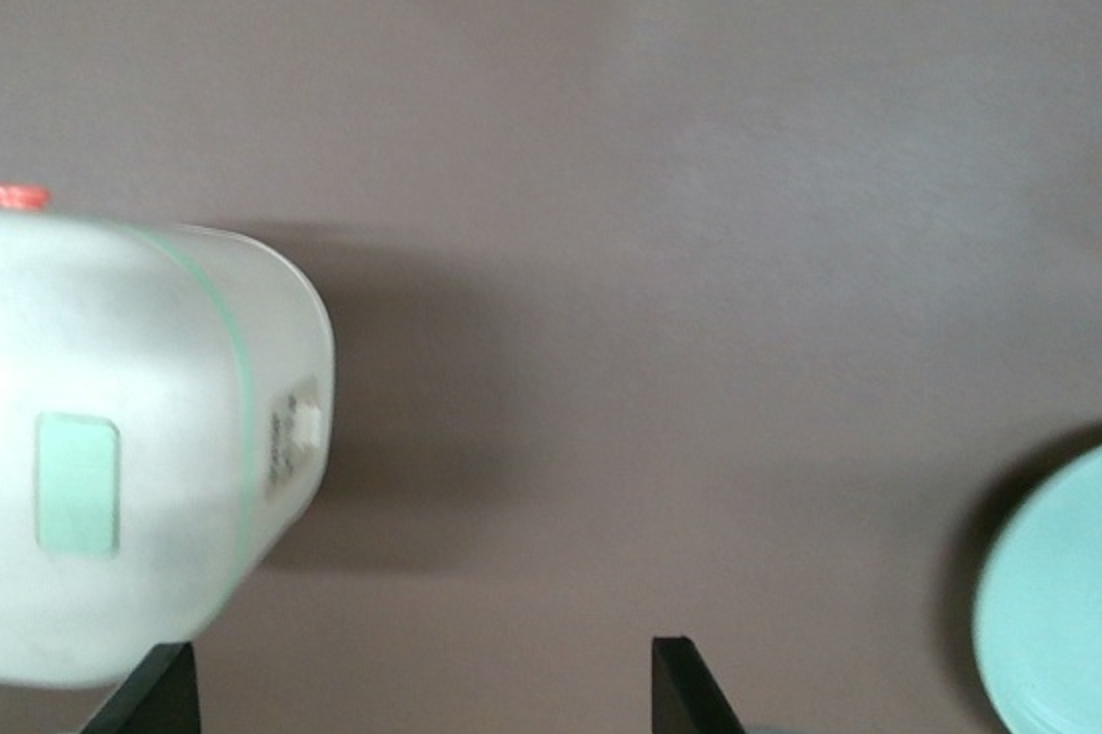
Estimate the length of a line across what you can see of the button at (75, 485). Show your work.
Physical size ~ 2.6 cm
Opposite edges: (37, 485), (119, 485)
Size in the image = 119 - 37 = 82 px
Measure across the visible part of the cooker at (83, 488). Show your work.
Physical size ~ 16.0 cm
Opposite edges: (83, 687), (84, 221)
Size in the image = sqrt((84 - 83)**2 + (687 - 221)**2) = 466 px
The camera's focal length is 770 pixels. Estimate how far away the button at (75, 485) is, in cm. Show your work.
Distance = focal length * physical size / size in the image = 770 * 2.6 / 82 = 24.4 cm
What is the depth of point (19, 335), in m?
0.230
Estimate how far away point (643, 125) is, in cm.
38.0
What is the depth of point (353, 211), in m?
0.400
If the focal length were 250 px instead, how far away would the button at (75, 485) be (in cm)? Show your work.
Distance = focal length * physical size / size in the image = 250 * 2.6 / 82 = 7.9 cm
